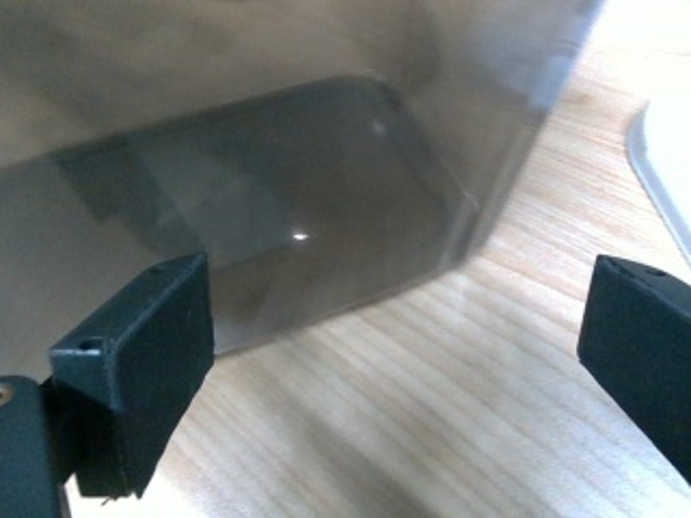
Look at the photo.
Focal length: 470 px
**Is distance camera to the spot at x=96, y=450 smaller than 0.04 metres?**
No.

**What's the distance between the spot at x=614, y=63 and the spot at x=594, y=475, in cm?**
Roughly 19.4 centimetres in a straight line.

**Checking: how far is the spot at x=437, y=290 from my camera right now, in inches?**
It's about 6.2 inches away.

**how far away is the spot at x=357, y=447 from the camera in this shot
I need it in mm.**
Depth: 130 millimetres.

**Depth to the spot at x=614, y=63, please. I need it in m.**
Roughly 0.224 metres.

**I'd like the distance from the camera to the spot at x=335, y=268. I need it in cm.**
The spot at x=335, y=268 sits about 16.2 centimetres away.

